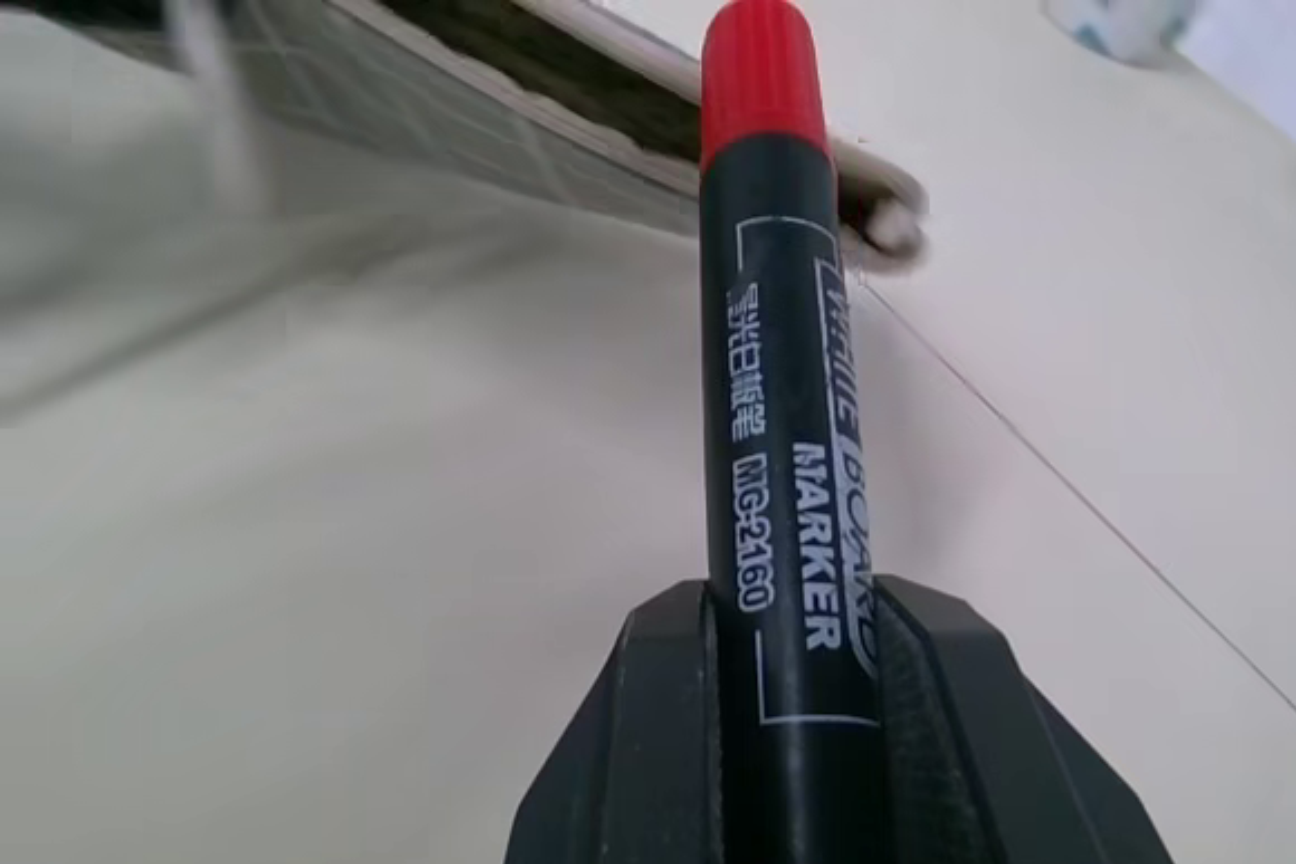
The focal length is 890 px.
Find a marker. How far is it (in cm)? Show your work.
Position in the image: (787, 507)
Endpoints: (707, 484), (863, 475)
Apparent span = √((863 − 707)² + (484 − 475)²) = 156 px
Physical span ≈ 1.7 cm
Depth = focal length × physical span ÷ apparent span = 890 × 1.7 ÷ 156 = 9.7 cm
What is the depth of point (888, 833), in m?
0.078
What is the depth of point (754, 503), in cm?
9.0
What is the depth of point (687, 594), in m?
0.087
